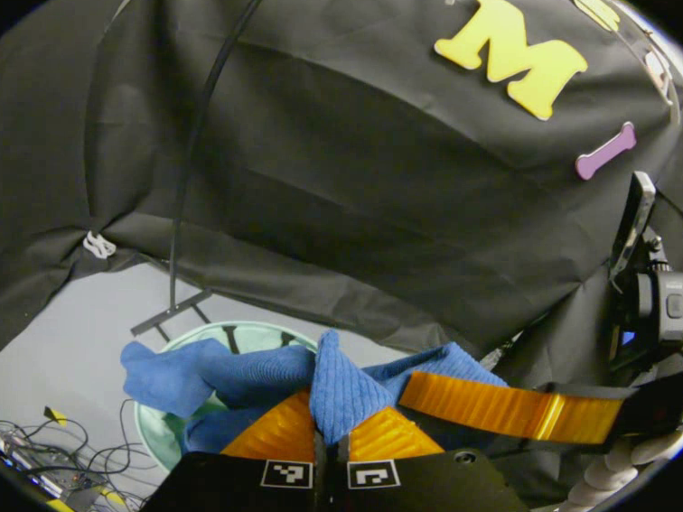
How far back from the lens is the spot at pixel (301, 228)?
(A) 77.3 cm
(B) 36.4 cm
(A) 77.3 cm
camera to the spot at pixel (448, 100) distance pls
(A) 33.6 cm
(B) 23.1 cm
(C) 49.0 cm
(C) 49.0 cm
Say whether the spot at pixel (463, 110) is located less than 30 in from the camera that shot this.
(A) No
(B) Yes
(B) Yes
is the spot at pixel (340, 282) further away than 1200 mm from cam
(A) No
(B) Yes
(A) No
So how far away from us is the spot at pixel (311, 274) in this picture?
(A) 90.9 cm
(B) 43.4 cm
(A) 90.9 cm
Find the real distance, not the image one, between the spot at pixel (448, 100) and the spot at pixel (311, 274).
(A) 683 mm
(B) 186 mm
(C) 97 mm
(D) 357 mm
(A) 683 mm
